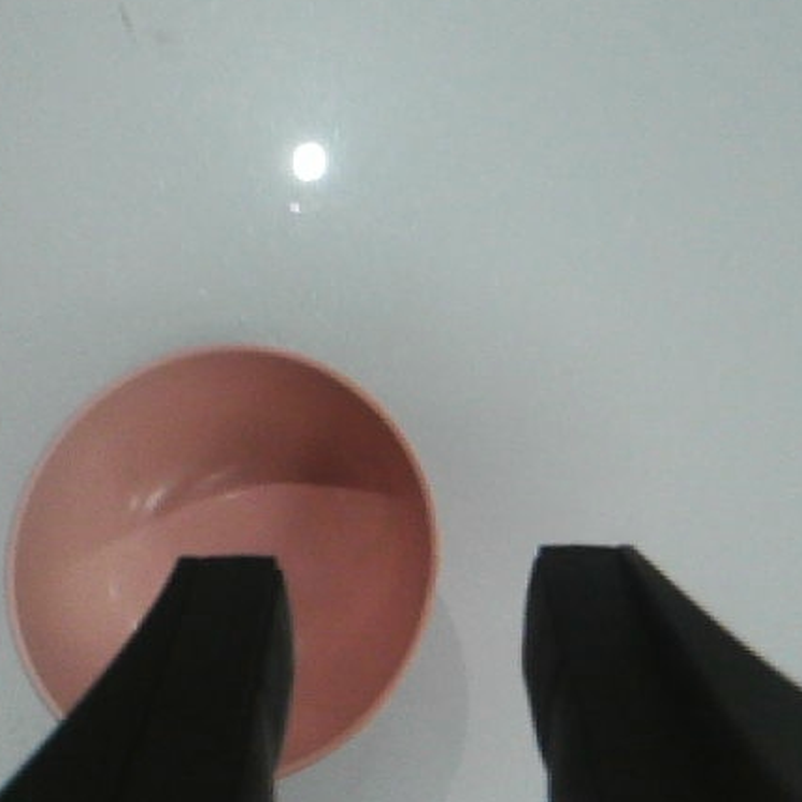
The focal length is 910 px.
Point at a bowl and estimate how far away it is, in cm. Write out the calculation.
Location: (223, 451)
Opposite edges: (24, 492), (428, 602)
Size in pixels = sqrt((428 - 24)^2 + (602 - 492)^2) = 419 px
True size: about 13.6 cm
Depth = focal length * true size / size in pixels = 910 * 13.6 / 419 = 29.5 cm
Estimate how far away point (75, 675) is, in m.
0.31
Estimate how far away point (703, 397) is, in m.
0.36
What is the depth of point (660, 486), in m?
0.35
